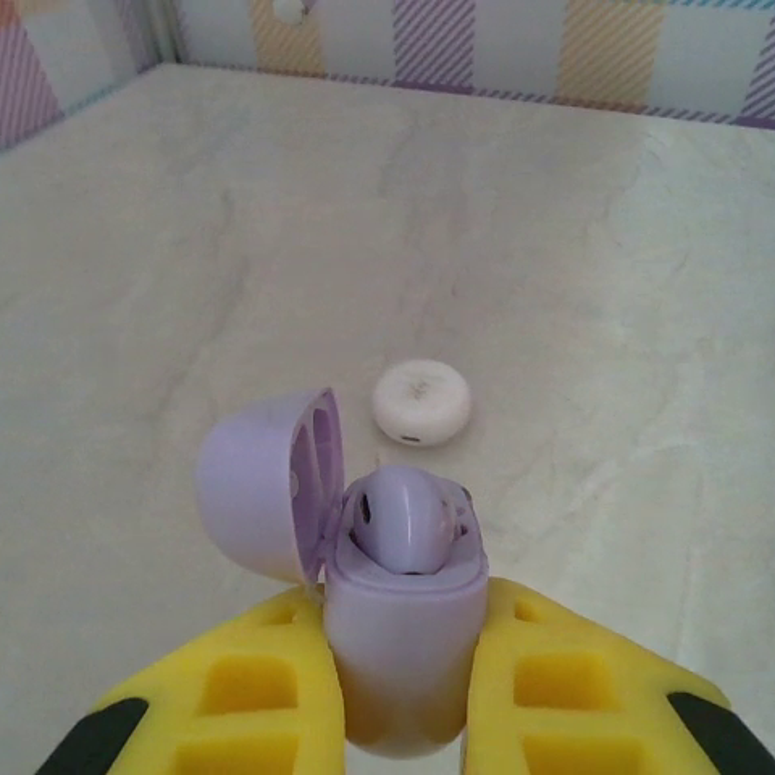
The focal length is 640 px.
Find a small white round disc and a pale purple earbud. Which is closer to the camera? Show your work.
Small white round disc: pixel (420, 396), depth ≈ 30.5 cm
Pale purple earbud: pixel (402, 512), depth ≈ 7.4 cm
Depths: 7.4 < 30.5
Closer to the camera: pale purple earbud
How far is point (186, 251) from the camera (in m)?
0.445
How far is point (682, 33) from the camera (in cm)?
56.5
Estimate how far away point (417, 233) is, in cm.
44.7
